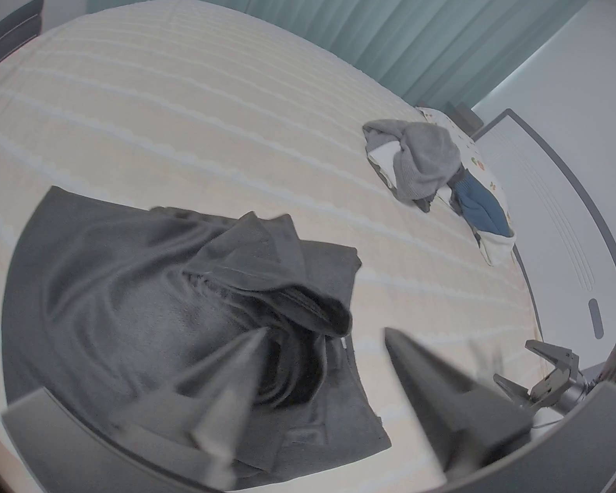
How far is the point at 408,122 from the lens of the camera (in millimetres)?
379

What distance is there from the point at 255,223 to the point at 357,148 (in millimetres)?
273

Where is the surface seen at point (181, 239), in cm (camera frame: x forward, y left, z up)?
(14.1, 9.7, 0.4)

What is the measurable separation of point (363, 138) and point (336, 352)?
39.5 cm

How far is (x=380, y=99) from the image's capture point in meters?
0.639

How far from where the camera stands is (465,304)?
0.984 feet

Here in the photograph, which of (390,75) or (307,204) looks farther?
(390,75)

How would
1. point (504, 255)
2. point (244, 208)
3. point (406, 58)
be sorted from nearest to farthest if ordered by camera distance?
1. point (244, 208)
2. point (504, 255)
3. point (406, 58)

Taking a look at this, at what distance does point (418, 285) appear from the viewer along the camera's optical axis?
26.0cm

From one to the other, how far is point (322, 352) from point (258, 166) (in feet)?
0.666

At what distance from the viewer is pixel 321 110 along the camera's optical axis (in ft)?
1.163

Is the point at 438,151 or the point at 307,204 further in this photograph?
the point at 438,151

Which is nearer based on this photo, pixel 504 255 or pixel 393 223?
pixel 393 223

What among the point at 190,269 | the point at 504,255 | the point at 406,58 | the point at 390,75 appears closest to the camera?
the point at 190,269

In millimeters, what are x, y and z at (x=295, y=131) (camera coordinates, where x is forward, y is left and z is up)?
(284, 22, 178)

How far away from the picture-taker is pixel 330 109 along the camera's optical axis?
1.238ft

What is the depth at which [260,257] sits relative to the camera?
0.161 metres

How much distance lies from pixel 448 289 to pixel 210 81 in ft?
1.731

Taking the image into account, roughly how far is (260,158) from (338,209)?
0.116m

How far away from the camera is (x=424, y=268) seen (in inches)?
11.09

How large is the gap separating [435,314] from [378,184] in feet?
0.747

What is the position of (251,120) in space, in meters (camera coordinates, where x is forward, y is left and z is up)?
(0.250, 0.082, 0.176)

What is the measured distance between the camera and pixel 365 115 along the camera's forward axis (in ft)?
1.490
